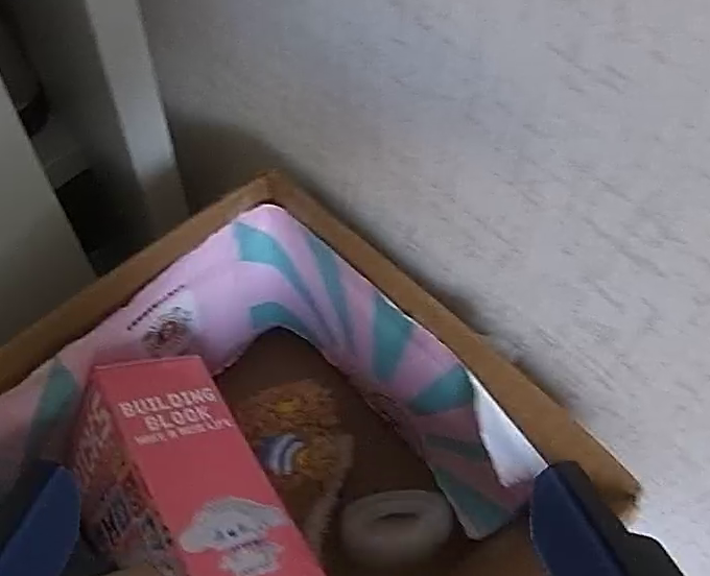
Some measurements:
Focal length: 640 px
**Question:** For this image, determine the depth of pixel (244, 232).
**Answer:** 0.237 m

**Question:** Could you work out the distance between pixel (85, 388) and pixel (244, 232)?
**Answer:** 0.083 m

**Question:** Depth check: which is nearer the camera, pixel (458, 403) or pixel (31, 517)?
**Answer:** pixel (31, 517)

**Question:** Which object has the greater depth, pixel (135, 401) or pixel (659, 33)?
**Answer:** pixel (135, 401)

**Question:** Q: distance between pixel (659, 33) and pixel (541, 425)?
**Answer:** 0.125 m

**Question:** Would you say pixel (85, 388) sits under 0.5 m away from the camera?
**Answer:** yes

